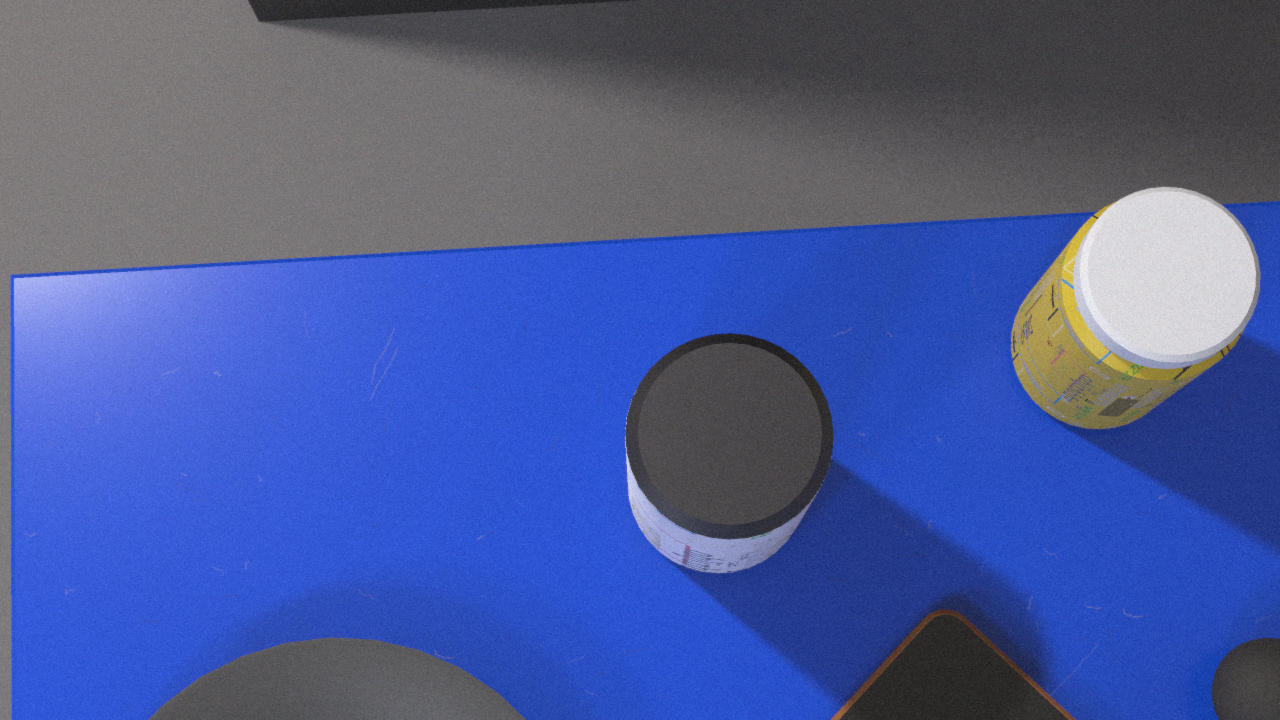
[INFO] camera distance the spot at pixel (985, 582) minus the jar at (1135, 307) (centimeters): 10.7
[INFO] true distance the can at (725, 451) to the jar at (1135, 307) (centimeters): 13.8
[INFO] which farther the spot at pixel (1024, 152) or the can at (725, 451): spot at pixel (1024, 152)
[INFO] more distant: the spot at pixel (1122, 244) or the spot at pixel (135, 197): spot at pixel (135, 197)
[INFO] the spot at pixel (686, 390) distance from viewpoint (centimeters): 67.5
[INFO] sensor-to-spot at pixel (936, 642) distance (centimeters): 77.3
